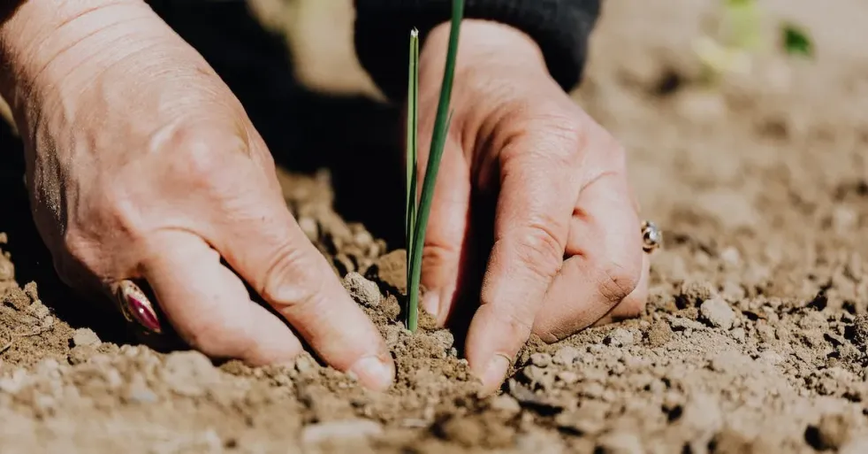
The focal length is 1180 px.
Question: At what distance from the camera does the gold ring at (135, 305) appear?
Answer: 31.9 cm

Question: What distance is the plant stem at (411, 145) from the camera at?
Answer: 33.8 cm

